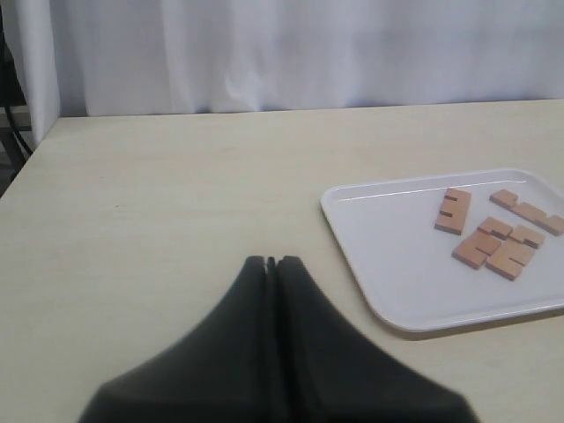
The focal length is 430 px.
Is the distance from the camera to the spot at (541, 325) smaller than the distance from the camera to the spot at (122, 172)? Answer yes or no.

Yes.

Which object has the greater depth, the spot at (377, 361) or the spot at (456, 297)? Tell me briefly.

Farther: the spot at (456, 297)

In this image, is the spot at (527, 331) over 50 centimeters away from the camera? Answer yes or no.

No.

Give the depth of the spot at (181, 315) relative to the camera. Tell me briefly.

34.4 centimeters.

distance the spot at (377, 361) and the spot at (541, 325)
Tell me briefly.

Approximately 32.1 centimeters.

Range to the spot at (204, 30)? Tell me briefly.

Somewhere near 61.0 centimeters.

